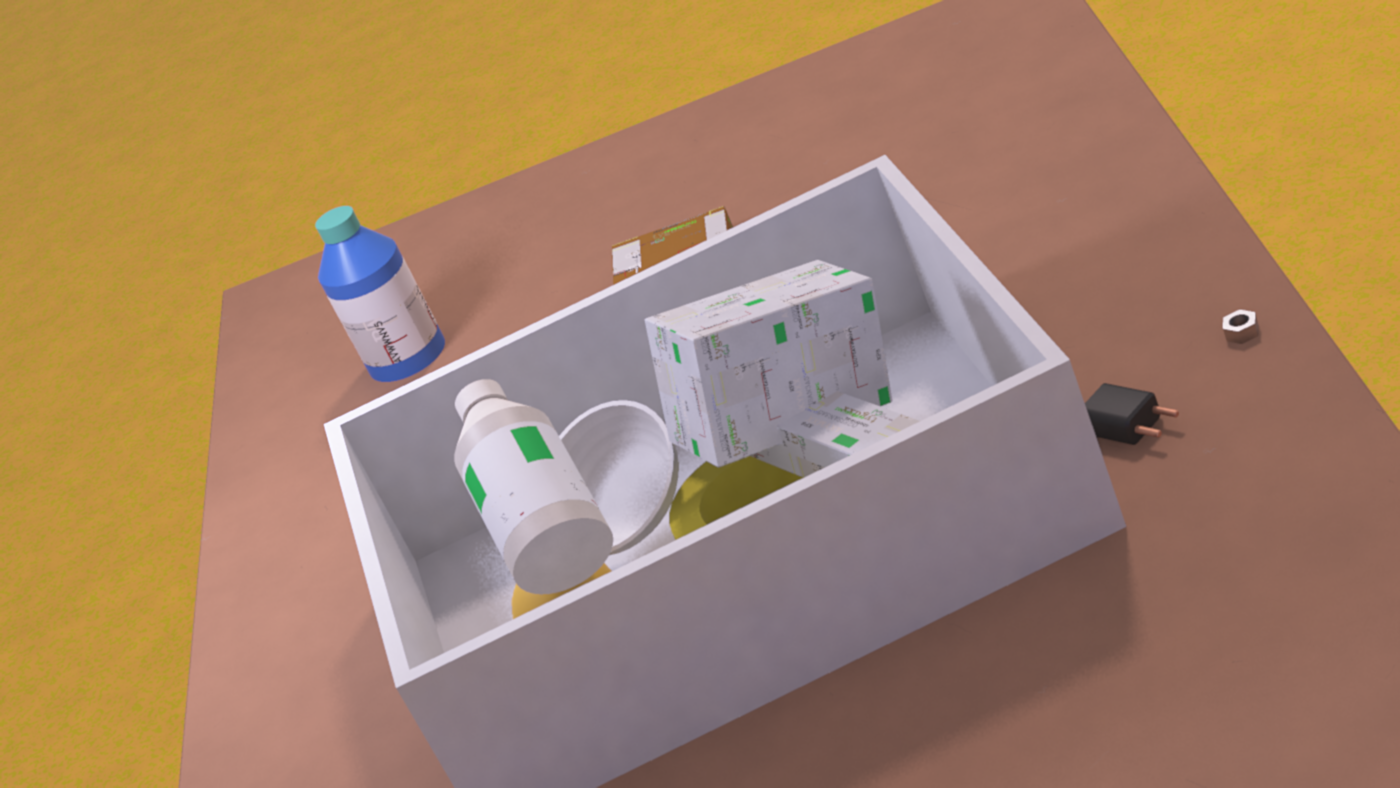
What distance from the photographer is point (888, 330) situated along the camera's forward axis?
5.135ft

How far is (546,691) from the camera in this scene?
1268 millimetres

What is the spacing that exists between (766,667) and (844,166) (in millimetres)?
582

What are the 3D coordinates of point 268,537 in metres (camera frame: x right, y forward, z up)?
(-0.303, 1.647, -0.101)

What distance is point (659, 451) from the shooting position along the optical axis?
144.2 centimetres

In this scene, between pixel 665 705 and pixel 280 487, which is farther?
pixel 280 487

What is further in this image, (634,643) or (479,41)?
(479,41)

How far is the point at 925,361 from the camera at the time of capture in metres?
1.52

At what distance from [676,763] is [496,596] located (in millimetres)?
232

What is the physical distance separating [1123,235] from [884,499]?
0.38 metres

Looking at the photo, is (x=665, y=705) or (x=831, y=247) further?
(x=831, y=247)

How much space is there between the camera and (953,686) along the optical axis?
1267mm

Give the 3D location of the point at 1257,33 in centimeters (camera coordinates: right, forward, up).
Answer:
(76.6, 321.9, 49.5)

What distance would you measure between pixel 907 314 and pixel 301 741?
483 mm

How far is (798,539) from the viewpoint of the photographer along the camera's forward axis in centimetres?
126.6

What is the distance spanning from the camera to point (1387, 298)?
263.7 centimetres

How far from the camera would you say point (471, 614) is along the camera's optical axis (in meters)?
1.48
